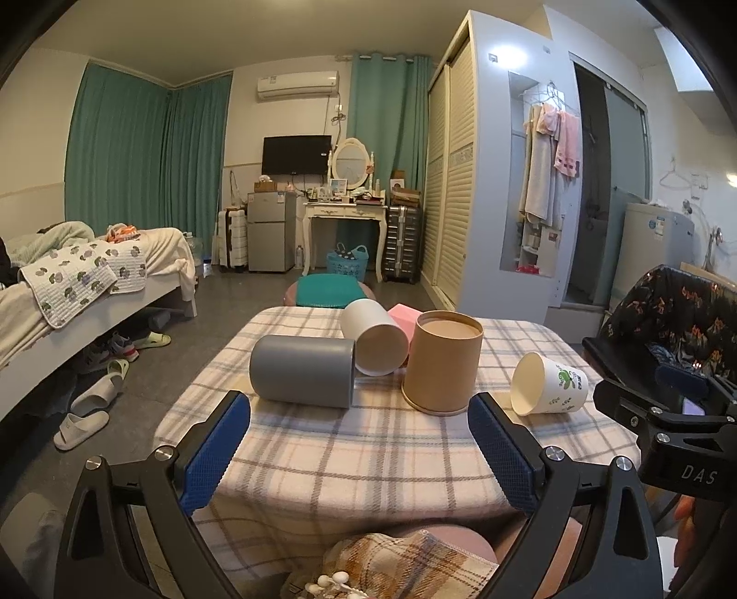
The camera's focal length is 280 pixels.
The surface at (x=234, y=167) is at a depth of 2.71 m.
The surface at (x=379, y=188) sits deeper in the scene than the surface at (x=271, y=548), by 2.46 m.
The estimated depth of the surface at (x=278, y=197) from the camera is 2.48 m.
